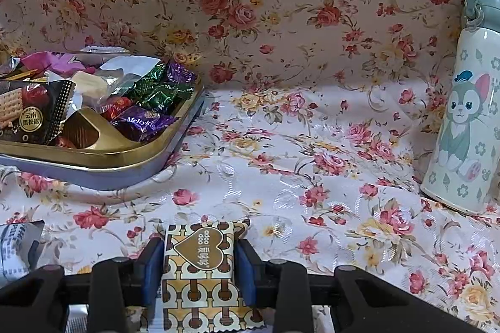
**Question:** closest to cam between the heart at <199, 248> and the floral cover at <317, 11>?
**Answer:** the heart

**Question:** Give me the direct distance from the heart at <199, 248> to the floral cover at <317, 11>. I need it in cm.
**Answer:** 24.2 cm

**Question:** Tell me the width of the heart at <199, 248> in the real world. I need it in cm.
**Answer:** 1.9 cm

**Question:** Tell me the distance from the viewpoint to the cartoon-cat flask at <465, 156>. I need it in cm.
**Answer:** 18.4 cm

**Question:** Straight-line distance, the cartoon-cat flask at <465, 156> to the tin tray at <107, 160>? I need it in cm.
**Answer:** 26.2 cm

